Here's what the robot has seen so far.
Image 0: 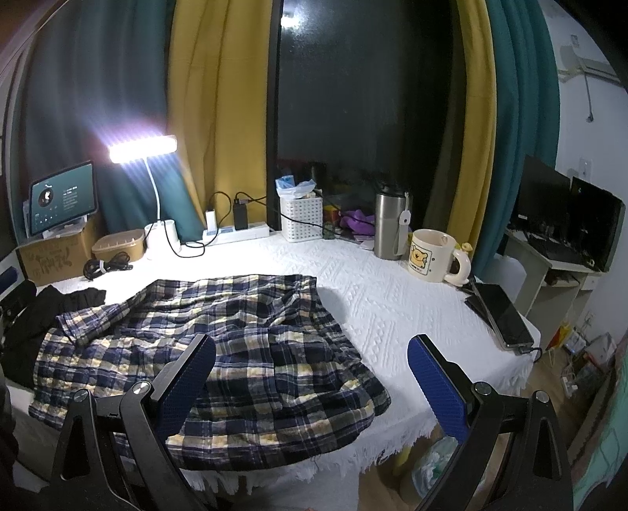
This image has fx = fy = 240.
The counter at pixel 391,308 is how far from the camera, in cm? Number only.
38.3
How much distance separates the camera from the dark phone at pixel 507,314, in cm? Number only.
31.4
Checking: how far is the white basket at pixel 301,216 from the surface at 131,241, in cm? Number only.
46.2
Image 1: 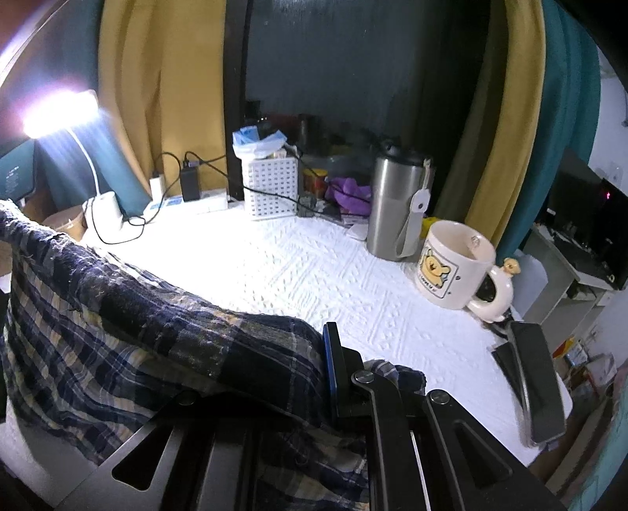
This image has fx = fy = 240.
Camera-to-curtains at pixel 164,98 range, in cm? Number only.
31.2
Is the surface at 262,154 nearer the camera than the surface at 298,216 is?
Yep.
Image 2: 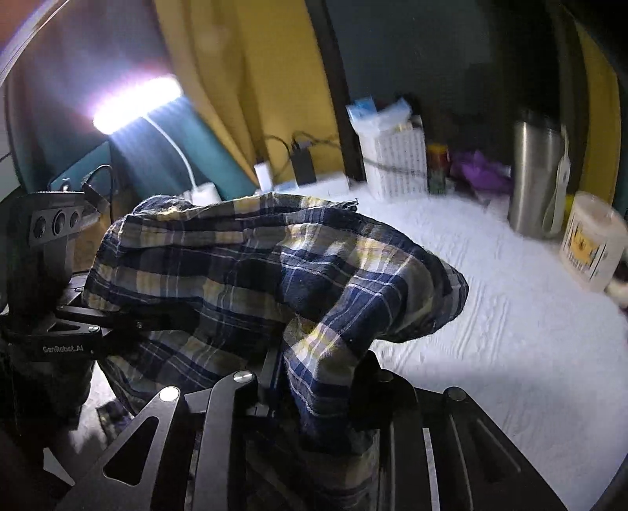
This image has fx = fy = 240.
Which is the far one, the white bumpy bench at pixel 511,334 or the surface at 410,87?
surface at 410,87
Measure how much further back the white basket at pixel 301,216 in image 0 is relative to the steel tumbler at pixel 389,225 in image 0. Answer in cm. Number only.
10.4
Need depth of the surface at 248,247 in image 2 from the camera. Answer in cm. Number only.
13.1
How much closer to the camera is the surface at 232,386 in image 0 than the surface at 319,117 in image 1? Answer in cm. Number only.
24.6
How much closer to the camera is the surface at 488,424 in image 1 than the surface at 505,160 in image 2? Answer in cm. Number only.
20.9
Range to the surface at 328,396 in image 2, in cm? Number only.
7.1
